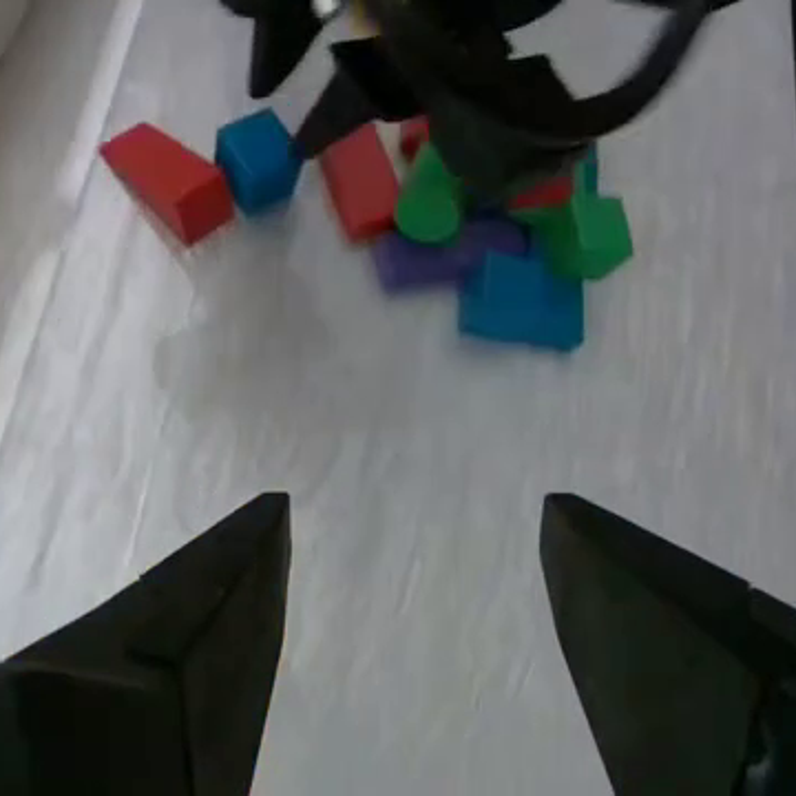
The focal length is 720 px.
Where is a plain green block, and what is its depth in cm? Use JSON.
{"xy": [427, 202], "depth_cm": 32.5}
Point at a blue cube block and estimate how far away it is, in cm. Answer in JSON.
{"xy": [257, 162], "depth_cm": 32.0}
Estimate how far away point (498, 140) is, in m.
0.194
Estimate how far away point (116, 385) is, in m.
0.306
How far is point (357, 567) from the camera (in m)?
0.306
